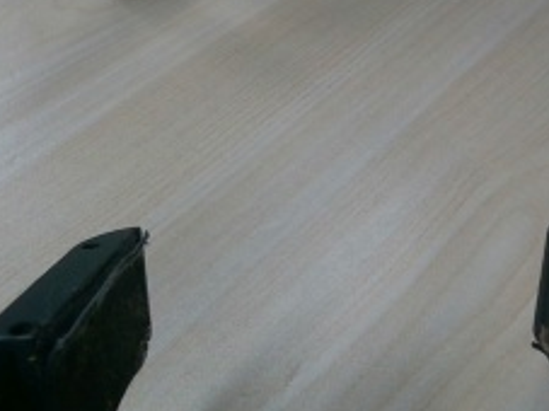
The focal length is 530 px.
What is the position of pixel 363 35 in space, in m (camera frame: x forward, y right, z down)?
(0.200, 0.035, -0.065)

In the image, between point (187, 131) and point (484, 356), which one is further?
point (187, 131)

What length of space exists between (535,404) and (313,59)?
0.441 ft

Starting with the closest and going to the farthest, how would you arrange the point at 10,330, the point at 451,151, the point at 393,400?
the point at 10,330 → the point at 393,400 → the point at 451,151

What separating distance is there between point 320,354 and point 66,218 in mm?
86

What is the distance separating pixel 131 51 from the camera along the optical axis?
20.3 centimetres

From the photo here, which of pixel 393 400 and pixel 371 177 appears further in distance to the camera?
pixel 371 177

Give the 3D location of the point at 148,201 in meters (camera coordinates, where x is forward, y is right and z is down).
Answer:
(0.161, -0.038, -0.001)

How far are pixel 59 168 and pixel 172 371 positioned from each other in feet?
0.262

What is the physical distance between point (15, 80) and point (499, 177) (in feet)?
0.564

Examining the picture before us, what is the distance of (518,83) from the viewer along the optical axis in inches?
7.10

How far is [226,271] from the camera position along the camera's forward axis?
0.477 feet

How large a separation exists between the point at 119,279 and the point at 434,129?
0.395 ft

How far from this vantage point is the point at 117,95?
0.189 metres

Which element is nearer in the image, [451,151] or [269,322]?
[269,322]

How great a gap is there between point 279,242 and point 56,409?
8.9cm

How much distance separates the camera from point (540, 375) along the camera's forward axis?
12.3 centimetres

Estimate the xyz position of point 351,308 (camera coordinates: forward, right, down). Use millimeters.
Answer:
(137, 21, 27)

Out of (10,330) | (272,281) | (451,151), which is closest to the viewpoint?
(10,330)

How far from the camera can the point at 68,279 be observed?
7.9cm

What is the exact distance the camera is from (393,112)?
176 millimetres

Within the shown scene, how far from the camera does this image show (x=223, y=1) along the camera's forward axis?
0.218 meters

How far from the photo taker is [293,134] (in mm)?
173
